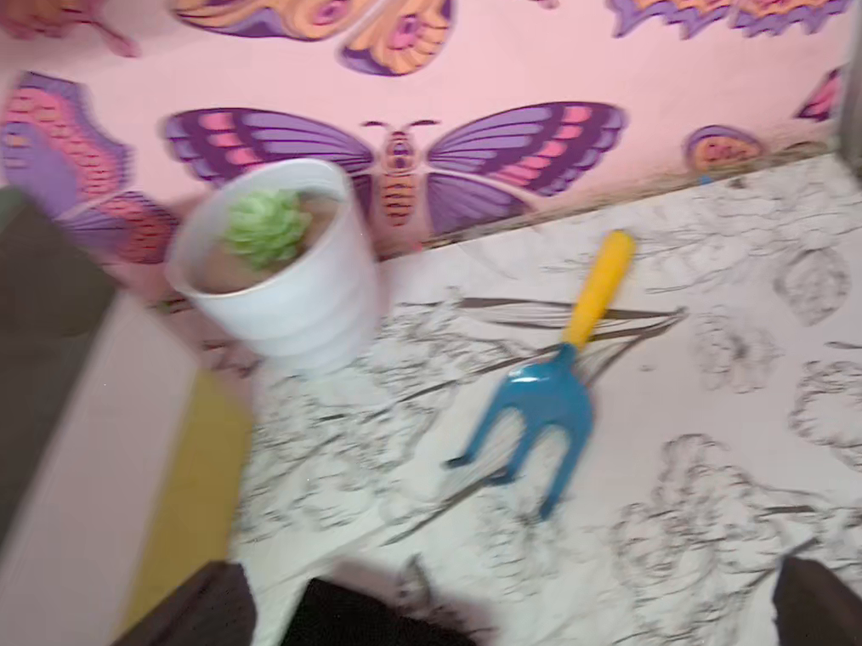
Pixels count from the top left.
Horizontally, the succulent is offset from the gripper to the left.
To reach the blue garden fork, the hand has to go right.
The blue garden fork lies ahead of the gripper tips, along the gripper axis, by 24.7 centimetres.
